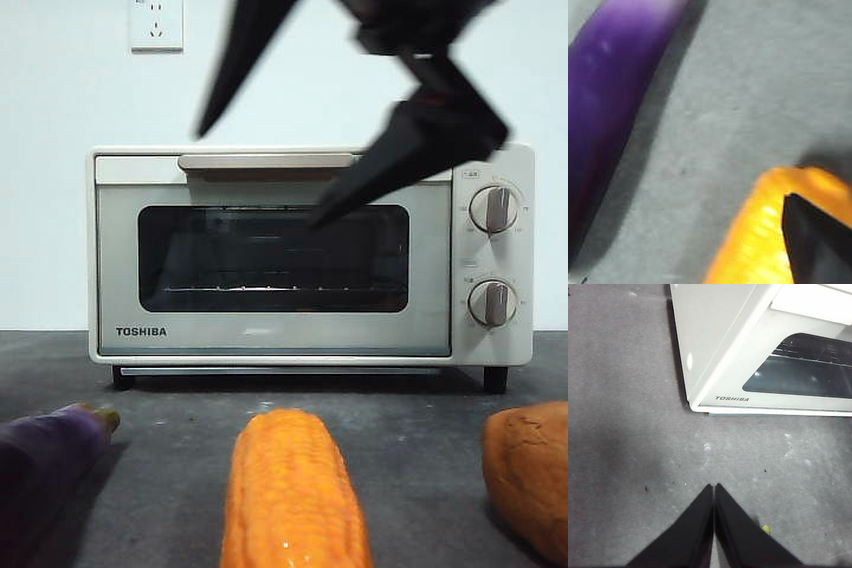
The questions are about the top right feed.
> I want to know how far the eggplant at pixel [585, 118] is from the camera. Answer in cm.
24.6 centimeters from the camera.
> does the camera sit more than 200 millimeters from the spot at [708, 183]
yes
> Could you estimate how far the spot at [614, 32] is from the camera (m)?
Approximately 0.249 meters.
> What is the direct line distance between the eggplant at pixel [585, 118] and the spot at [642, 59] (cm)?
approx 3.7 centimeters
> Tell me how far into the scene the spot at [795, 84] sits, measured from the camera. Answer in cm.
Looks like 25.0 centimeters.
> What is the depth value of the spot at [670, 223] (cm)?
About 27.3 centimeters from the camera.
